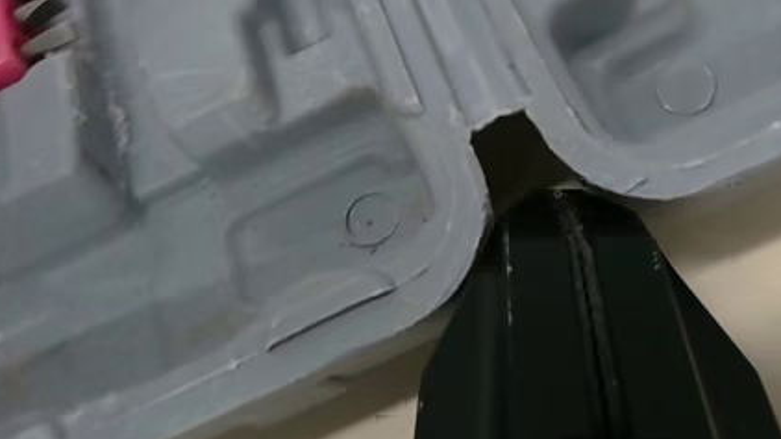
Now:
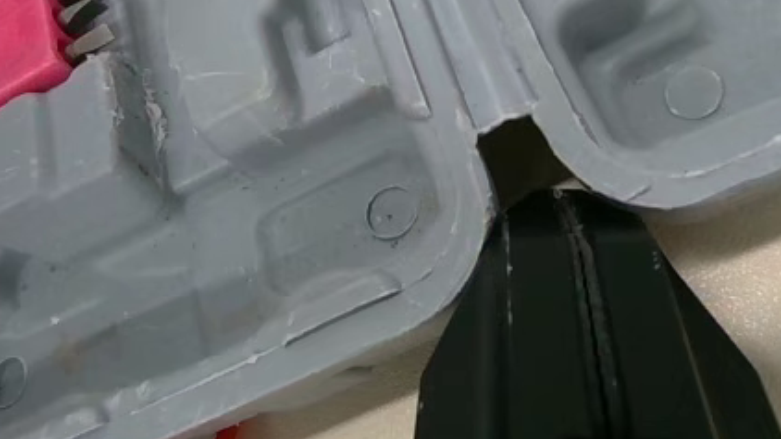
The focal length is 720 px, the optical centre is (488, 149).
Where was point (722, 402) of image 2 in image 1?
on the gripper
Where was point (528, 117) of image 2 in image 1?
moved
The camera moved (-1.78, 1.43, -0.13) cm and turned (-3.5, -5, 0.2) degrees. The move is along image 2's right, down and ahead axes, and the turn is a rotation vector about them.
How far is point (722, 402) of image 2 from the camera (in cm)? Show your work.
Match in image 1: it moves with the camera, so can't triangulate
Estimated depth ~ 6.1 cm
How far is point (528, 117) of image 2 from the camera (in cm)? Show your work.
Match in image 1: it moved, so can't triangulate
Estimated depth ~ 8.8 cm
